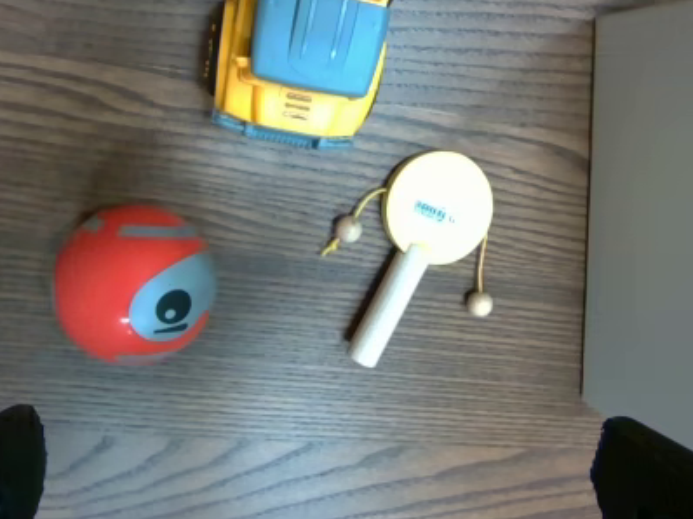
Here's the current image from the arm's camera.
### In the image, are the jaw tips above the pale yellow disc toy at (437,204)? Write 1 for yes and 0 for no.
0

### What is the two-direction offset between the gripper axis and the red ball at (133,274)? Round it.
Left 6 cm and down 2 cm

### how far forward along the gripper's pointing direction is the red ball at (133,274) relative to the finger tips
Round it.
9 cm

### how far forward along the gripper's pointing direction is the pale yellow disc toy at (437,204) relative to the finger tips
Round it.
16 cm

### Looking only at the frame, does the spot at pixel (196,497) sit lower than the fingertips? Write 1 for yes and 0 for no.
1

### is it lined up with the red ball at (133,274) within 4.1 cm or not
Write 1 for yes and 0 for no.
0

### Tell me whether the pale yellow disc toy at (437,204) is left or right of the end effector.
Right

